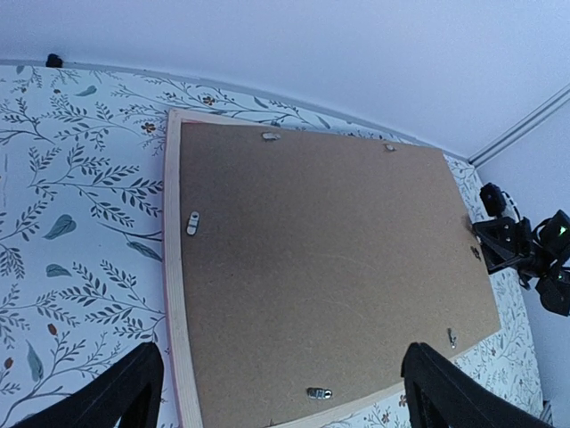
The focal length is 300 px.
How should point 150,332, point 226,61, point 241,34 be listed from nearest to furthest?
point 150,332 < point 241,34 < point 226,61

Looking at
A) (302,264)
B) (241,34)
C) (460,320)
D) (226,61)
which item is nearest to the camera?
(302,264)

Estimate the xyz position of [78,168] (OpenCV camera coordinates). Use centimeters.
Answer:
(-19.4, -3.9, 24.4)

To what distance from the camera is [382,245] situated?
316mm

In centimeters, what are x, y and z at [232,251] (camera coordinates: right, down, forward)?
(-4.5, 3.8, 27.4)

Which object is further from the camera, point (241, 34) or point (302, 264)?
point (241, 34)

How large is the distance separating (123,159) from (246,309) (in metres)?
0.188

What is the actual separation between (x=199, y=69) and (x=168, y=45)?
0.188 ft

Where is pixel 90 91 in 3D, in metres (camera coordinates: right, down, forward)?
(-0.221, -0.136, 0.283)

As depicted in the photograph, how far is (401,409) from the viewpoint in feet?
0.947

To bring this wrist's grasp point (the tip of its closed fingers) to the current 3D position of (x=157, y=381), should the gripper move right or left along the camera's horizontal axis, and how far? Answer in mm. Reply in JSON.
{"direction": "left", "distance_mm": 44}

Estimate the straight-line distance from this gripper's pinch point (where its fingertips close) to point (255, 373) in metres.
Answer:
0.163

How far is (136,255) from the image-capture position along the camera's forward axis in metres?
0.240

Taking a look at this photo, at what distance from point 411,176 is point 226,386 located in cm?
32.2

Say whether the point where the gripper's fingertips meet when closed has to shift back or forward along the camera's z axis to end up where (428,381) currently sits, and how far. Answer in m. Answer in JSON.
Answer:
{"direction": "back", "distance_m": 0.019}

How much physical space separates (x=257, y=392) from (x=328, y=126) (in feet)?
1.235

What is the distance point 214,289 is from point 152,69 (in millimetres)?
301

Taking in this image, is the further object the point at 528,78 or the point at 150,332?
the point at 528,78

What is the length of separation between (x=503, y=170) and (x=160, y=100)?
0.862 meters

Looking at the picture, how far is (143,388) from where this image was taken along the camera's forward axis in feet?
0.258

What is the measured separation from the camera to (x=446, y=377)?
6.6 centimetres

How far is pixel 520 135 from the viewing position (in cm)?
64.3

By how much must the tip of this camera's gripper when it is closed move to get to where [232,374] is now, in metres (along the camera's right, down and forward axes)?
(-0.041, 0.082, 0.128)

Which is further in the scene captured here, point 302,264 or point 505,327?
point 505,327

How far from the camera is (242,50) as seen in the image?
0.362 meters

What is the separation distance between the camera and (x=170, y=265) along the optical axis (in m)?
0.239

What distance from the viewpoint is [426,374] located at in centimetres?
7.6
